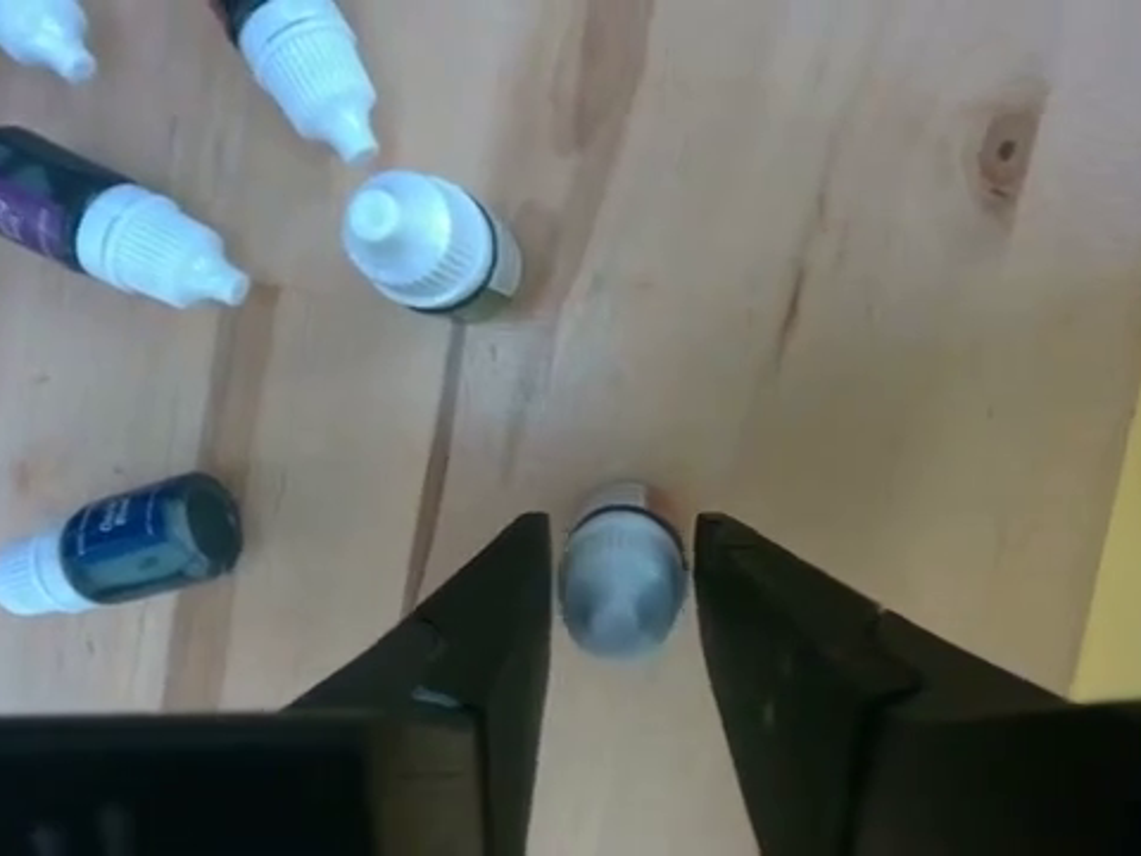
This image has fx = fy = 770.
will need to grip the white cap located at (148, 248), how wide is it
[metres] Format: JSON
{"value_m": 0.015}
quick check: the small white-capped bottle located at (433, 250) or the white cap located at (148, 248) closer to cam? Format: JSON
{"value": "small white-capped bottle"}
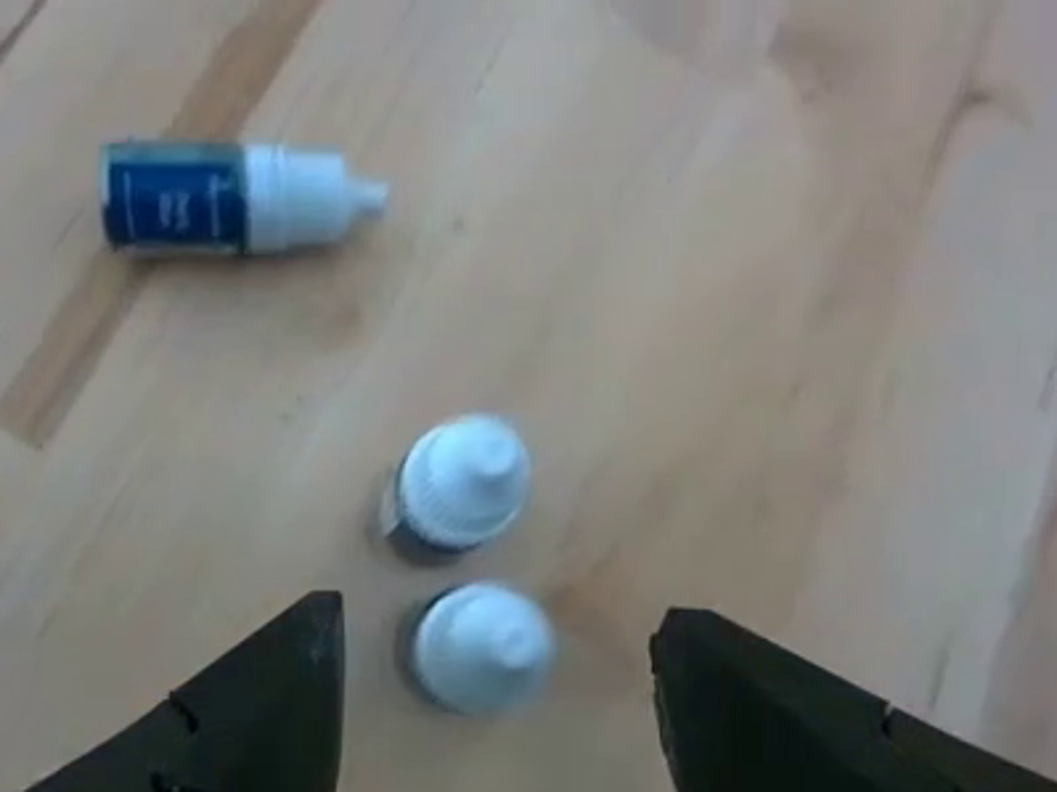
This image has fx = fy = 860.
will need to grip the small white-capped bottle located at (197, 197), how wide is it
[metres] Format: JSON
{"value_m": 0.017}
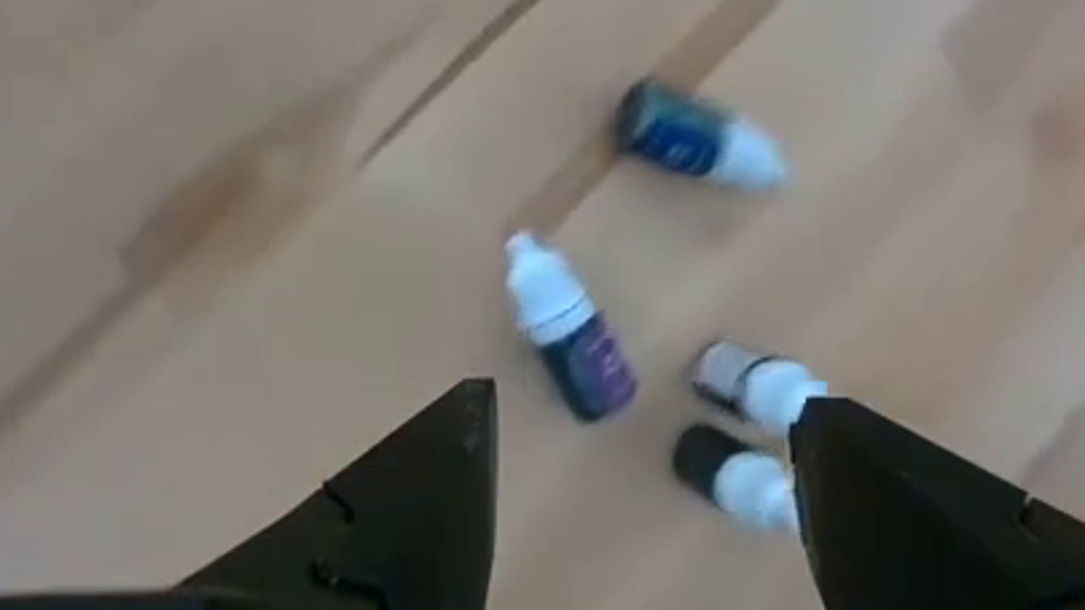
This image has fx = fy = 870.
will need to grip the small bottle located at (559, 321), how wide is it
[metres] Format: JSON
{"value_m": 0.016}
